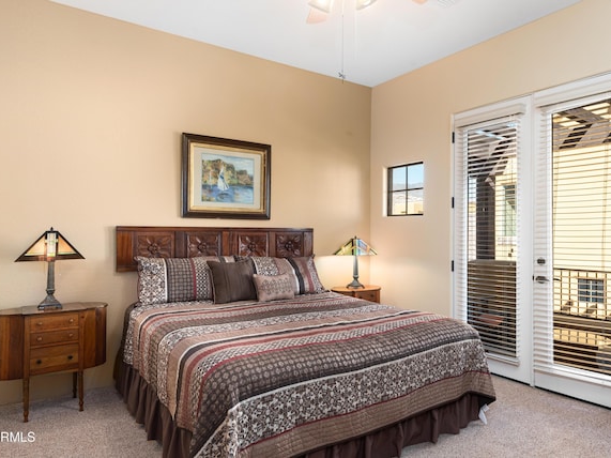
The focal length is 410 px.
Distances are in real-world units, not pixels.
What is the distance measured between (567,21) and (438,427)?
3254mm

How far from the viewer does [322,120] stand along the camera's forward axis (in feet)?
15.6

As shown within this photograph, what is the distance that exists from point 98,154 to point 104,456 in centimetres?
230

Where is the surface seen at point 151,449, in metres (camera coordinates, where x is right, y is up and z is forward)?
(-0.91, -1.31, 2.41)

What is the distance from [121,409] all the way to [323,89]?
12.4 ft

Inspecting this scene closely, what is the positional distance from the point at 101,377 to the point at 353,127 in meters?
3.75

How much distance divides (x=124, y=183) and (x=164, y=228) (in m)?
0.51

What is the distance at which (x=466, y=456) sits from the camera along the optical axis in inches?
93.2

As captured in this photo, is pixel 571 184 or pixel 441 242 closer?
pixel 571 184

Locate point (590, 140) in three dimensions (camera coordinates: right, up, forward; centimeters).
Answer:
(219, 68, 318)

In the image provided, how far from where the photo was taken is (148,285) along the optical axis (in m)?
3.26

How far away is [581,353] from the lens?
10.5ft

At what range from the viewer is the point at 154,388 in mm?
2477

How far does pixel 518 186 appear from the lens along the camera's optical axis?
360 cm

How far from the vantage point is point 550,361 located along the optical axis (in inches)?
132

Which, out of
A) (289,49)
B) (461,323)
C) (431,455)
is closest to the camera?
(431,455)

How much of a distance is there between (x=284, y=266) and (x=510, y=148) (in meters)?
2.31

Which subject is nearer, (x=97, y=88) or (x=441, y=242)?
(x=97, y=88)

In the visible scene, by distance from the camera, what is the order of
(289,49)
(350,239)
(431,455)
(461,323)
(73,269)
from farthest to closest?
(350,239)
(289,49)
(73,269)
(461,323)
(431,455)

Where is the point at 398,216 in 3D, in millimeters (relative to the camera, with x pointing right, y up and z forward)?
(1083, 143, 4767)

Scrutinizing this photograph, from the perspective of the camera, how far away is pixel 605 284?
3070 millimetres

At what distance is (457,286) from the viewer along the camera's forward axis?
13.5ft

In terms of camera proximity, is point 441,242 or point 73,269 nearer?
point 73,269
